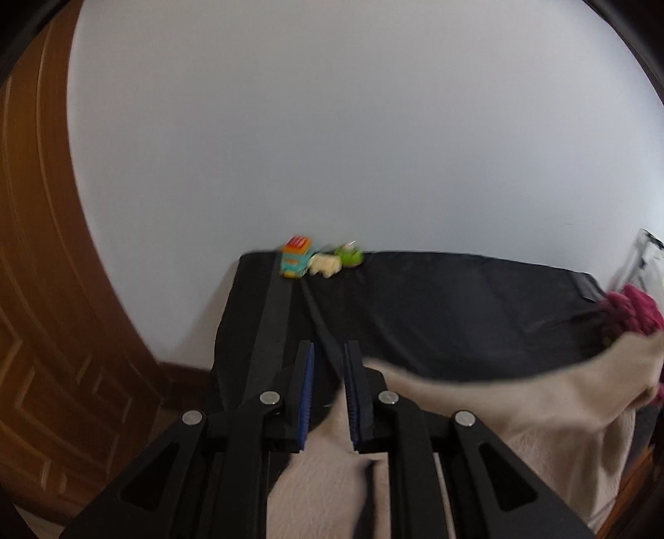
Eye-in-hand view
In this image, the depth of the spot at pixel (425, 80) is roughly 375 millimetres.
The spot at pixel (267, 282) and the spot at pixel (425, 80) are 542 millimetres apart.
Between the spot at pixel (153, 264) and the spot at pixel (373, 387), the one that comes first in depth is the spot at pixel (373, 387).
